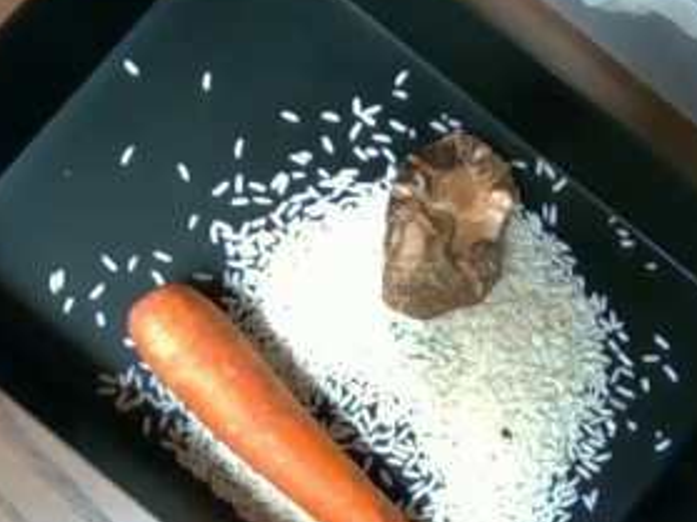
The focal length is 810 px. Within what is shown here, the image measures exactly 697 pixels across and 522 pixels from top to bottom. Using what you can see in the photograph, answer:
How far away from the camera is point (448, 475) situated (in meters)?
0.28

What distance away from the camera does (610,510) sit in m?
0.27

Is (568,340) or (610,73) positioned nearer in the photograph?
(568,340)

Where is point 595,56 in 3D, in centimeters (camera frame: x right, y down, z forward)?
(9.3, -7.6, 30.4)

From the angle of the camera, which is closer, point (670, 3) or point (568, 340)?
point (670, 3)

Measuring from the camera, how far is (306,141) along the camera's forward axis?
29.8 centimetres

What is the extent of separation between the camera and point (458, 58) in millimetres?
290

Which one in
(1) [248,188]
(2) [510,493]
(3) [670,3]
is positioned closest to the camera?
(3) [670,3]

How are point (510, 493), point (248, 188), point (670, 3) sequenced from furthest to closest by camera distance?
point (248, 188), point (510, 493), point (670, 3)

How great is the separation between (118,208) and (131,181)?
1.1 cm

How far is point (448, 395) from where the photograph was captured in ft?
0.92

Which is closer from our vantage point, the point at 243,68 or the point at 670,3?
the point at 670,3

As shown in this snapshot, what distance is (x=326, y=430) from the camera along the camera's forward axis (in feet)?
0.92

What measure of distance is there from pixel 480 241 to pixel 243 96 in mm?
102

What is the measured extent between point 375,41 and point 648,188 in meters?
0.11

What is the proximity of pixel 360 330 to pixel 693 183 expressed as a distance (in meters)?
0.12

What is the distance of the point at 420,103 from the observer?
0.30 meters

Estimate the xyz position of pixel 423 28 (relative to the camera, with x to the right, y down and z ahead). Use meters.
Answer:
(0.027, -0.081, 0.293)

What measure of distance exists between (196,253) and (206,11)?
0.09 meters

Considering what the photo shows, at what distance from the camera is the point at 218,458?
27.9cm

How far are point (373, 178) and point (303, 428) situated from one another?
0.09m

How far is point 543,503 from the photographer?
0.27 m

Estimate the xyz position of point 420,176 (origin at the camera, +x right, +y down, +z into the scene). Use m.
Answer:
(0.025, -0.028, 0.274)
